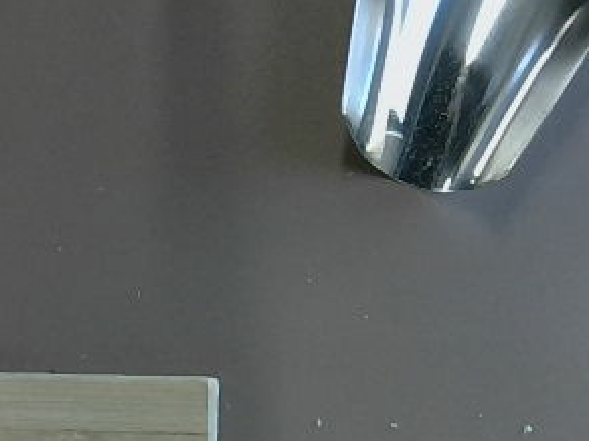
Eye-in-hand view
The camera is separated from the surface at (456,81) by 35.2 cm.
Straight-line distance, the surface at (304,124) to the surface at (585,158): 11.1 cm.
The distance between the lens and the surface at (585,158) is 36.6 cm.
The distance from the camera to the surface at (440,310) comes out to 36.2 cm.
